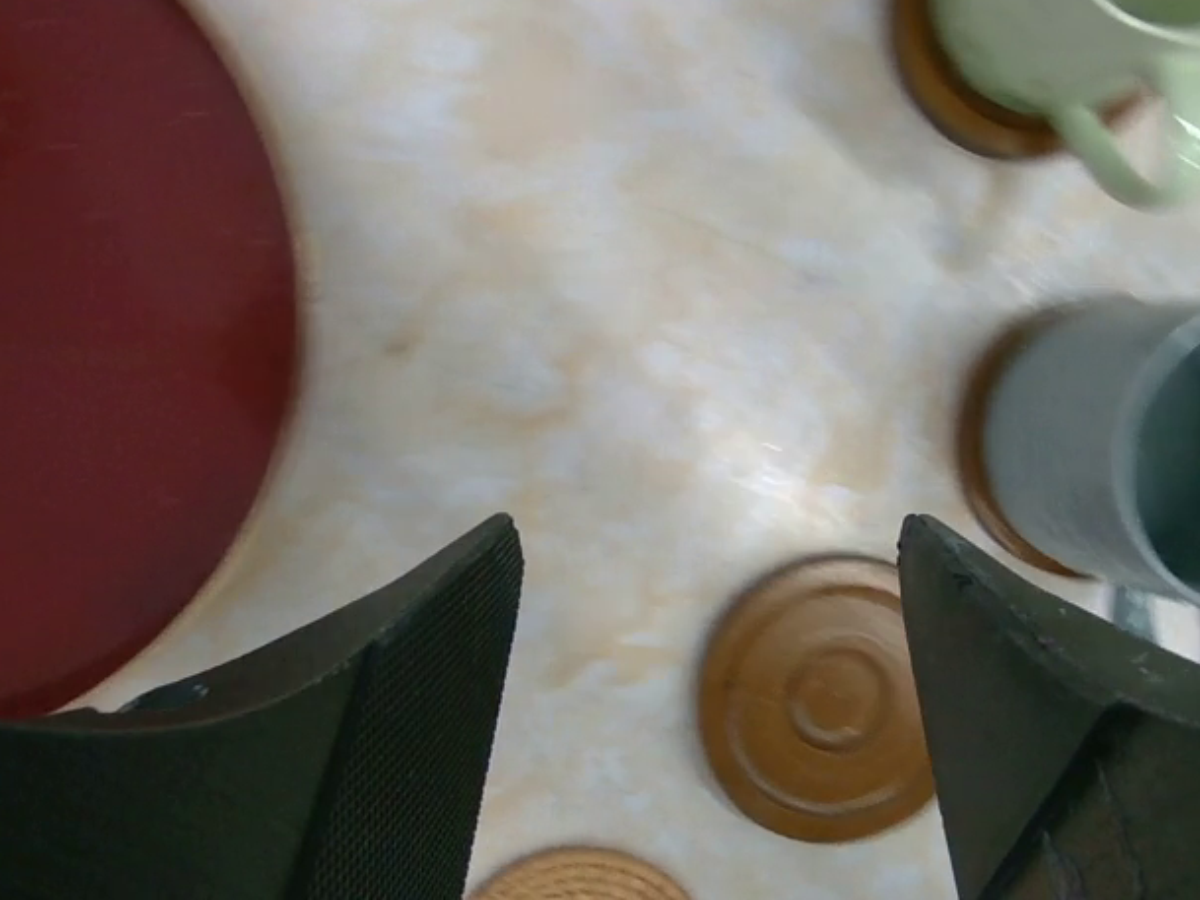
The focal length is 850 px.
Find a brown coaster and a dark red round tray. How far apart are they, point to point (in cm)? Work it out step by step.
Brown coaster: at (814, 743), depth ≈ 31.9 cm
Dark red round tray: at (77, 260), depth ≈ 28.4 cm
Gap across the image ≈ 30.7 cm
Depth gap = 31.9 − 28.4 = 3.5 cm
Total distance = √(gap across the image² + depth gap²) = √(30.7² + 3.5²) = 30.9 cm
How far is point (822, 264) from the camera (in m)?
0.32
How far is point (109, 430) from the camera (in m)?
0.29
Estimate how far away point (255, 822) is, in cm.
6.1
